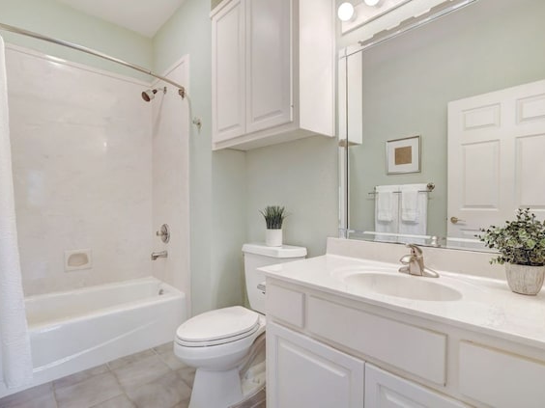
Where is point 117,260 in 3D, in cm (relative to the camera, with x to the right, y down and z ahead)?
(-136, 50, 244)

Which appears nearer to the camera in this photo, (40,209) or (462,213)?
(462,213)

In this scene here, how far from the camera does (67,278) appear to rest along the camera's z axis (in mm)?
2205

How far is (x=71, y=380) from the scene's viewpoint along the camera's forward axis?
1668mm

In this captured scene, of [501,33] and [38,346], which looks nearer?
[501,33]

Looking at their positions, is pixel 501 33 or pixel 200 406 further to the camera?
pixel 200 406

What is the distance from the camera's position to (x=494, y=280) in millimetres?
972

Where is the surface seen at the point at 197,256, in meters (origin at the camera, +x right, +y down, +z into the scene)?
(-0.55, 0.38, 2.03)

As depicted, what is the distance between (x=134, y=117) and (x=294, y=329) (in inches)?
94.1

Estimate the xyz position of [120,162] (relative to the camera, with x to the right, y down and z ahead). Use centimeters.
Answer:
(-135, -37, 247)

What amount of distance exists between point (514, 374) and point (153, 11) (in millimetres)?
2962

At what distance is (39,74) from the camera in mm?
2096

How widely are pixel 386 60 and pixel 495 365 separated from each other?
126 cm

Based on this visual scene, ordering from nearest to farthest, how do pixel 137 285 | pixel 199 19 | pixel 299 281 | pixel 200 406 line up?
pixel 299 281 < pixel 200 406 < pixel 199 19 < pixel 137 285

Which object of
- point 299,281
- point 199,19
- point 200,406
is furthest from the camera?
point 199,19

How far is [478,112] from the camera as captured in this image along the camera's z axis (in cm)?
106

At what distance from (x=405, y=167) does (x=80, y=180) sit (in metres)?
2.40

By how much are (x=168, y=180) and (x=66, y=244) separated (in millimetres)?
927

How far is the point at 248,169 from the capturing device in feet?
6.72

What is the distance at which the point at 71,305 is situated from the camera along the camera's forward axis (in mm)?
2135

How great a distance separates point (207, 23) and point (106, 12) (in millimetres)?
1018

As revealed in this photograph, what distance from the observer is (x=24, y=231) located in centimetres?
204

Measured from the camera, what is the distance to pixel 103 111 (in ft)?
7.82
